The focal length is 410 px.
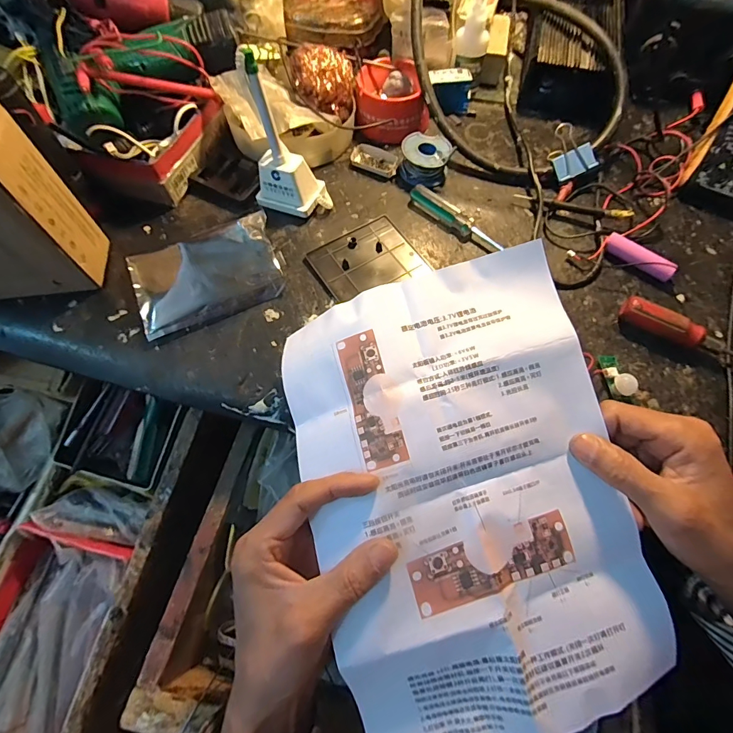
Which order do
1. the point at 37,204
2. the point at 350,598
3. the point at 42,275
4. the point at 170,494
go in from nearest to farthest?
the point at 350,598
the point at 37,204
the point at 42,275
the point at 170,494

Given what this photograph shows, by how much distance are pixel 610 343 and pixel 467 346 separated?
170 mm

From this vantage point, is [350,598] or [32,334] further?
[32,334]

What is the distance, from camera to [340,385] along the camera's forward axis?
28.3cm

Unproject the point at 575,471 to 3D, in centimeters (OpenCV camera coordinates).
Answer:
(14.0, 6.9, 27.2)

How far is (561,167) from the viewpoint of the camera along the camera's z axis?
0.412 metres

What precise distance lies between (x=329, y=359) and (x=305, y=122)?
10.22 inches

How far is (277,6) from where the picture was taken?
42.9 cm

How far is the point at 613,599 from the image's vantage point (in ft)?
0.863

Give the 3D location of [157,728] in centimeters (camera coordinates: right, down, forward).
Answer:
(-14.8, 25.6, 31.5)

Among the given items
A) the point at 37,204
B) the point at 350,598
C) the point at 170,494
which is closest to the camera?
the point at 350,598

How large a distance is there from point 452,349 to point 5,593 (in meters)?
0.476

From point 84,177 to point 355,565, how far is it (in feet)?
1.352

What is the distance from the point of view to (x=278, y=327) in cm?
35.7

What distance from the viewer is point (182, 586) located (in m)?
0.349

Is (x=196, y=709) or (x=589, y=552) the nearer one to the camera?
(x=589, y=552)

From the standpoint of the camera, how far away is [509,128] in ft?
1.523

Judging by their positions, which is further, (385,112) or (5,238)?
(385,112)

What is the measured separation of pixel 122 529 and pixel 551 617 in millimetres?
378

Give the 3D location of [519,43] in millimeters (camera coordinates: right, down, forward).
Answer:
(210, -442, 520)

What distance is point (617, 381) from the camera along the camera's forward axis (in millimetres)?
325

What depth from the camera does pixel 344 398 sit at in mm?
281

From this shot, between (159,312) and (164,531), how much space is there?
20.3 centimetres
